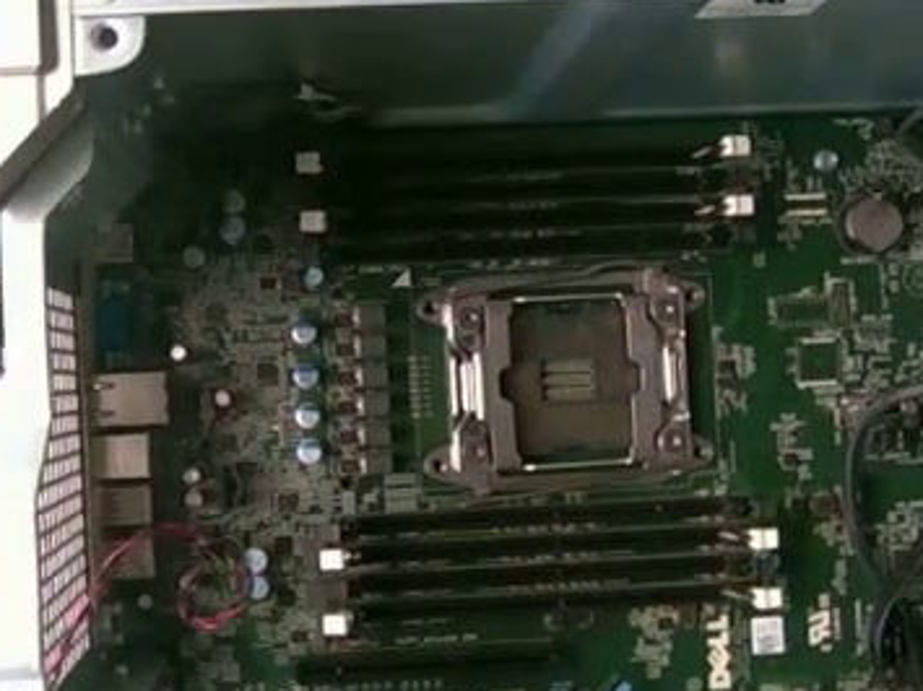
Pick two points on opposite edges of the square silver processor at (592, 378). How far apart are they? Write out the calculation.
True size ≈ 8.4 cm
Endpoints: (452, 386), (688, 374)
Size in the image = √((688 − 452)² + (386 − 374)²) = 236 px
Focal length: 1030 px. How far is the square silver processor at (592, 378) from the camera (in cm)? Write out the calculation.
Distance from the camera = focal length × true size / size in the image = 1030 × 8.4 / 236 = 36.7 cm
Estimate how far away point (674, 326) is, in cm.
36.1
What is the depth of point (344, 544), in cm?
34.6
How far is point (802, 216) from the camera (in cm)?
36.8
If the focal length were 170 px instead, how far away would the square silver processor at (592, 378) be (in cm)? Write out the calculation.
Distance from the camera = focal length × true size / size in the image = 170 × 8.4 / 236 = 6.1 cm
